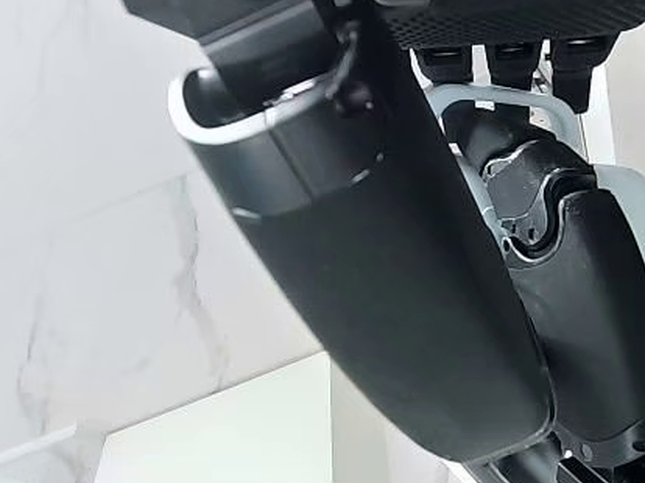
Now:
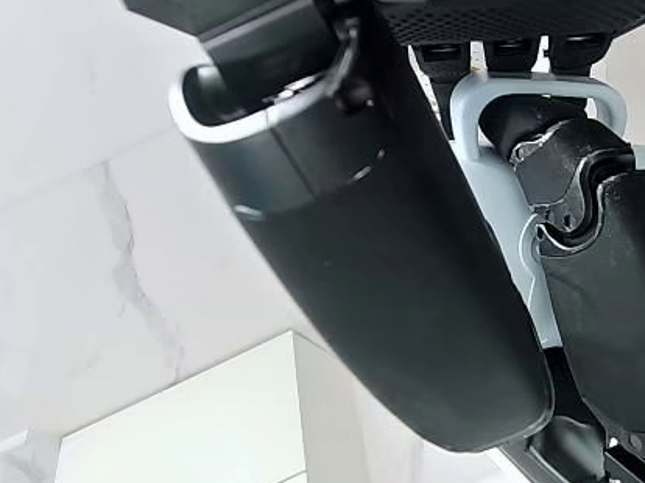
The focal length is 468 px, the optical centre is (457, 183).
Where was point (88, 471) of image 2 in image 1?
[127, 470]
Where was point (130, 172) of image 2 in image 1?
[202, 187]
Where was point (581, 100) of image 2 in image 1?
moved
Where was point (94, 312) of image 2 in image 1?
[152, 315]
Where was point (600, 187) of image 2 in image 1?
moved
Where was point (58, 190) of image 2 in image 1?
[138, 200]
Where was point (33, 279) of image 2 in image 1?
[104, 280]
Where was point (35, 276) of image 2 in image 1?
[105, 277]
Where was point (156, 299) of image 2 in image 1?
[209, 308]
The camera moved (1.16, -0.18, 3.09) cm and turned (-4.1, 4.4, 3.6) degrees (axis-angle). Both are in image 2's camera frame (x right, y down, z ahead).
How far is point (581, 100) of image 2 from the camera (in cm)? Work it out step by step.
Same point in image 1: it moved, so can't triangulate
Estimated depth ~ 15.5 cm
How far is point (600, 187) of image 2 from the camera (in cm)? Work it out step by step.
Same point in image 1: it moved, so can't triangulate
Estimated depth ~ 13.0 cm
